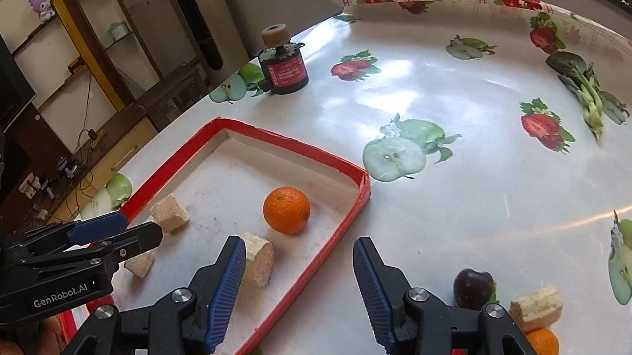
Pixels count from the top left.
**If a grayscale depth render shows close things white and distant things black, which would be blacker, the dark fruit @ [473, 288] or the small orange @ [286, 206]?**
the small orange

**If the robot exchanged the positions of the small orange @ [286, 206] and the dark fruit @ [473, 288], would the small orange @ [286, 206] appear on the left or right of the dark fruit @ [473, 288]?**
right

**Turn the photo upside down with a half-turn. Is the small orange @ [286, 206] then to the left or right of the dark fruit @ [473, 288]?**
right

